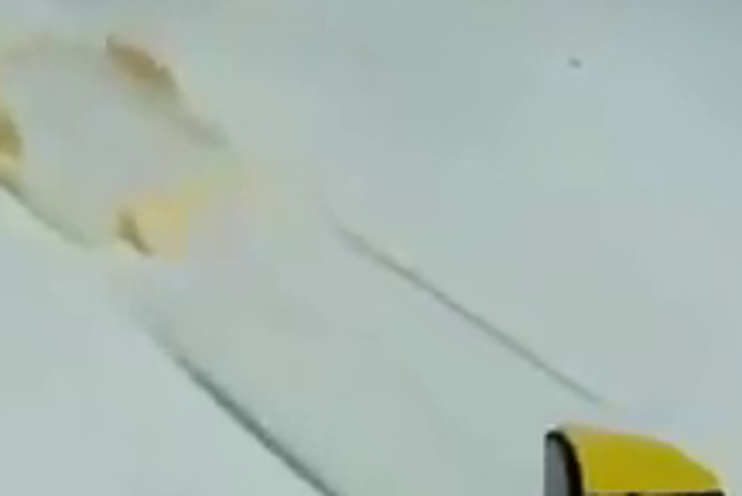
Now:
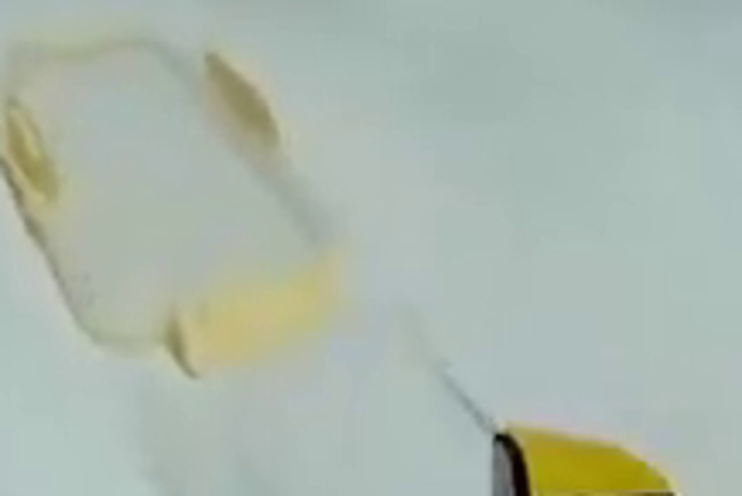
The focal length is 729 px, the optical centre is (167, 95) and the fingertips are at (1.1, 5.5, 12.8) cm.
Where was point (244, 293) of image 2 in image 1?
[179, 199]
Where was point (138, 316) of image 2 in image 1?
[98, 222]
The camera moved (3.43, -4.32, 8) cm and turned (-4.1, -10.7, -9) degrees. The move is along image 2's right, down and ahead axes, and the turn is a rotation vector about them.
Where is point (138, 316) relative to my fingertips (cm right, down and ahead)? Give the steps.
Match in image 1: (98, 222)
Lens distortion: small
Corrected for the turn = (98, 222) rotated by (4.1, 10.7, 9) degrees = (219, 167)
Parallax in y = 167 - 316 = -149 px
Pixels from centre = 167 - 95 = 72 px
Depth = (focal length × move down - pixels from centre × move ahead) / parallax = (729 × (-4.32) - 72 × 8) / (-149) = (-3149.28 - 576) / (-149) = -3725.28 / (-149) = 25.0 cm
Right of the camera ≈ -1.0 cm
Down from the camera ≈ 7.8 cm
Offset = (right, down, depth) - fingertips = (-1.0, 7.8, 25.0) - (1.1, 5.5, 12.8) = (-2.1, 2.3, 12.2) cm
Would the fingertips close on that exact spot? no
